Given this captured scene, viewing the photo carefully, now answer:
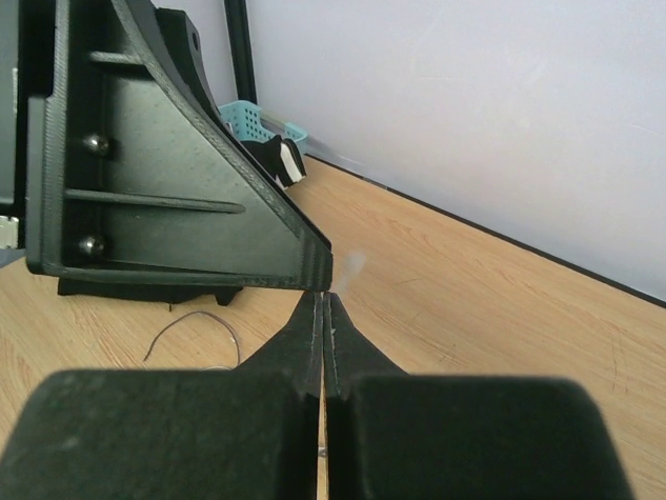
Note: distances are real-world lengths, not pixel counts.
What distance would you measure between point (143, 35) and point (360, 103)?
0.658 metres

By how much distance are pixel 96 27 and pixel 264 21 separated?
75.2 centimetres

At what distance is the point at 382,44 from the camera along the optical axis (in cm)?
64.1

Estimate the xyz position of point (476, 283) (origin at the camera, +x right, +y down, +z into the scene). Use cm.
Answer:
(19.8, 4.7, 57.1)

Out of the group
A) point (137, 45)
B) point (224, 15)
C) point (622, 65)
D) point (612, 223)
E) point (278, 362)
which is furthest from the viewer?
point (224, 15)

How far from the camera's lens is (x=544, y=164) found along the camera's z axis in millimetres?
582

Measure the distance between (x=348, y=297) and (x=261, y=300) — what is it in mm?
116

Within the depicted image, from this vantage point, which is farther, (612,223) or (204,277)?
(612,223)

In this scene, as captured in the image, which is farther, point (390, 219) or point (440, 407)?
point (390, 219)

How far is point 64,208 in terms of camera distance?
0.114 meters

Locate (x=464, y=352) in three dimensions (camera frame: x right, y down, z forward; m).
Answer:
(0.157, 0.122, 0.489)

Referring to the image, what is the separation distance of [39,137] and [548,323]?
0.554 metres

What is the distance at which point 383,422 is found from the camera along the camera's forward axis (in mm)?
32

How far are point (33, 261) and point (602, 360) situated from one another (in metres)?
0.556

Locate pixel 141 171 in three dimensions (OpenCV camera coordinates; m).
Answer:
(-0.058, -0.024, 0.125)

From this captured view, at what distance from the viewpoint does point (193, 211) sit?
128mm

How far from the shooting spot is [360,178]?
0.792 meters

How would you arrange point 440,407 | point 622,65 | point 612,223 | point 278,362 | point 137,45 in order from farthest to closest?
point 612,223 → point 622,65 → point 137,45 → point 278,362 → point 440,407

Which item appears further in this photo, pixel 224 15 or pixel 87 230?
pixel 224 15

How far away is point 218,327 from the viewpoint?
0.517 m

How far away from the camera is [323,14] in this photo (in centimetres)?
68.0

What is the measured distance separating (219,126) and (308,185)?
0.631 m

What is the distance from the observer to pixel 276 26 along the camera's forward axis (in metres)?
0.758
